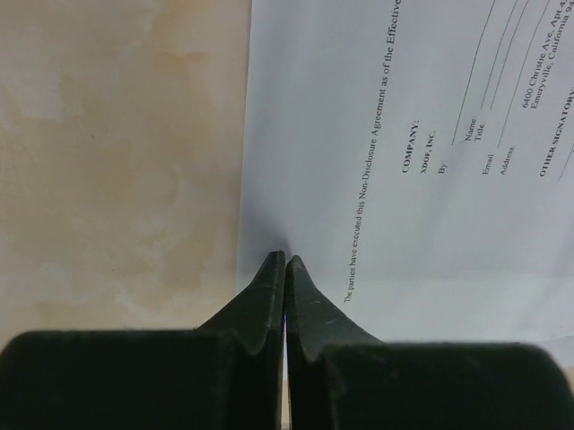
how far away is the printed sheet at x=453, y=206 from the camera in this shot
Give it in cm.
16.8 cm

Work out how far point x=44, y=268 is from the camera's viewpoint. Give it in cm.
12.7 cm

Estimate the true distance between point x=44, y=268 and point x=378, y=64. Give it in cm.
13.2 cm

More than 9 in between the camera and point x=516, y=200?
no

